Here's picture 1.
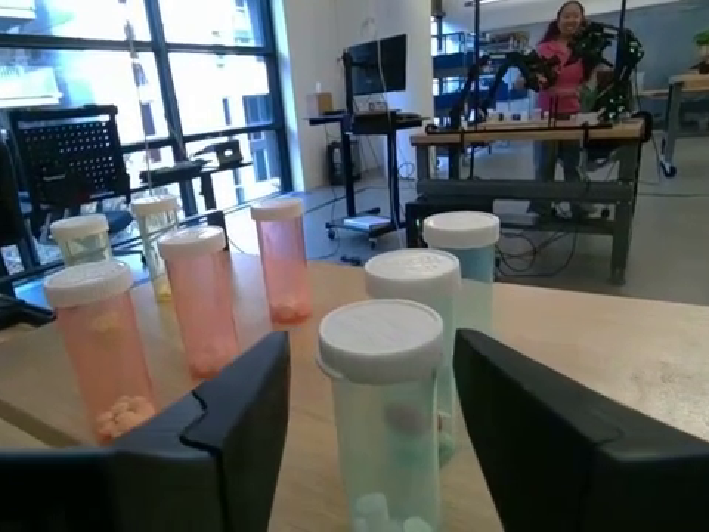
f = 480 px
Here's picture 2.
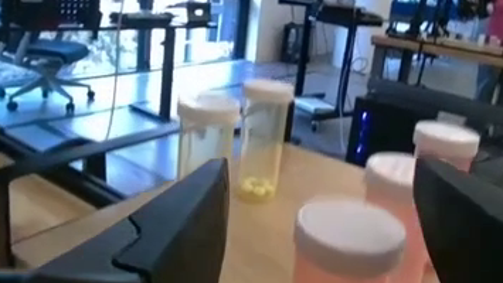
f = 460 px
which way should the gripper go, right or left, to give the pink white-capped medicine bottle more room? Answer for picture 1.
right
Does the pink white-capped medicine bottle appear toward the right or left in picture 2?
right
